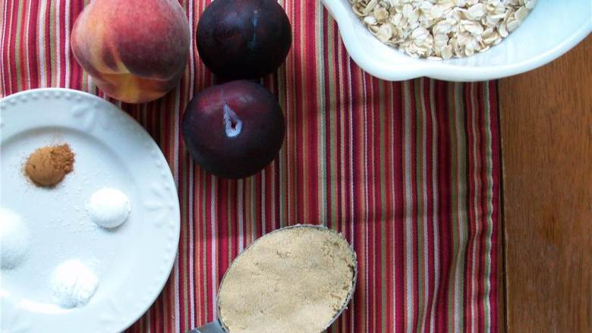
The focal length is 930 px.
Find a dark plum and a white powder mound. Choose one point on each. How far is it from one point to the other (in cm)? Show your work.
Dark plum: at (233, 129), depth ≈ 55.2 cm
White powder mound: at (73, 284), depth ≈ 58.7 cm
Gap in the image plane ≈ 14.1 cm
Depth gap = 58.7 − 55.2 = 3.5 cm
Straight-line distance = √(gap in the image plane² + depth gap²) = √(14.1² + 3.5²) = 14.5 cm
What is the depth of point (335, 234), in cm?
58.5
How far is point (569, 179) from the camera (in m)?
0.586
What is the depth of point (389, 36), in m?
0.553
